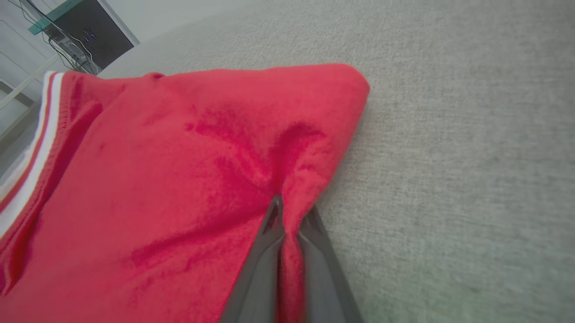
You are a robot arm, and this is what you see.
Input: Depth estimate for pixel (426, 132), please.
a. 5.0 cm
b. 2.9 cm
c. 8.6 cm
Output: c
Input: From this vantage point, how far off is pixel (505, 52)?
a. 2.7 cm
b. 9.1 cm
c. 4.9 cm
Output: b
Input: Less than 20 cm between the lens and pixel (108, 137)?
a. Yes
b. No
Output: a
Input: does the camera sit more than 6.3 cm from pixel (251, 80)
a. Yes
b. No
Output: a
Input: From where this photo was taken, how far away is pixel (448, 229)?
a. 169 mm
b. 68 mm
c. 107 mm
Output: b
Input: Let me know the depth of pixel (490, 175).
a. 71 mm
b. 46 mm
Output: a
